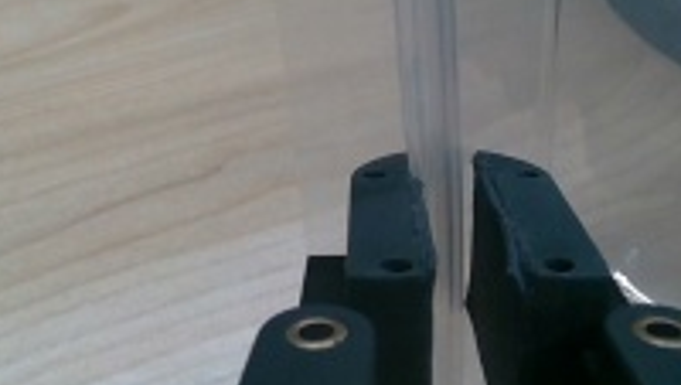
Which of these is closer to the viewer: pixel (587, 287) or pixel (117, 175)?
Pixel (587, 287) sits closer.

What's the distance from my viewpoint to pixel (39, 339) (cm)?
Estimated at 18.6 cm.

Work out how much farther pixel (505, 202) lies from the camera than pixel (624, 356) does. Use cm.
by 2.4 cm

